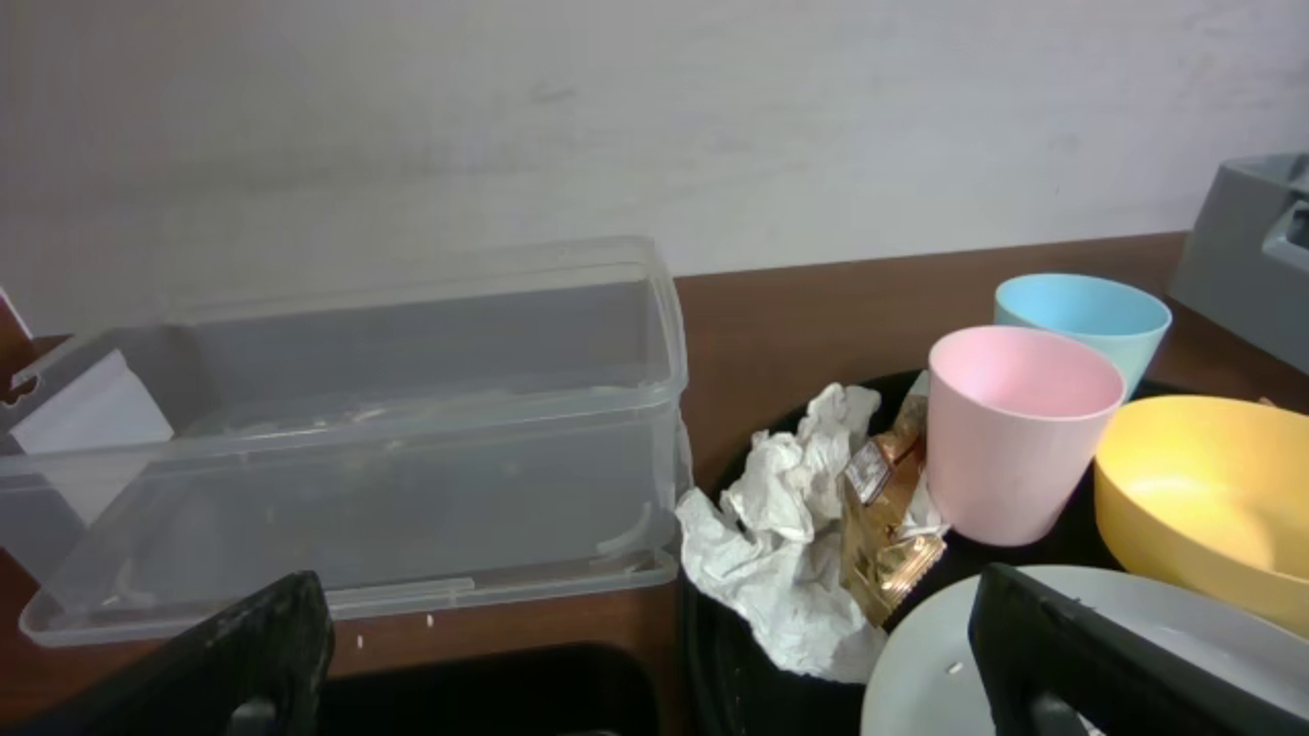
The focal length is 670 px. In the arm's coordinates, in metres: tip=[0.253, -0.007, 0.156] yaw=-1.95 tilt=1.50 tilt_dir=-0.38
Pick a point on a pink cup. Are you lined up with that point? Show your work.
Pink cup: pixel (1003, 469)
Going straight down, the gripper lands: below the picture
Gap right in the picture ≈ 0.143 m
Gap up in the picture ≈ 0.159 m
Picture right, in the arm's axes = (cos(yaw), sin(yaw)) = (cos(-1.95), sin(-1.95)) = (-0.370, -0.929)
Picture up, in the arm's axes = (-sin(yaw), cos(yaw)) = (0.929, -0.370)
Move = gap right × picture right + gap up × picture up = 0.143 × (-0.370, -0.929) + 0.159 × (0.929, -0.370) = (0.095, -0.192) m
Goal = tip + move = (0.253, -0.007) + (0.095, -0.192) = (0.348, -0.199) m
Length of the move = √(0.095² + (-0.192)²) = 0.214 m
Lined up (within 0.02 m)? 0.214 ≥ 0.02, so no
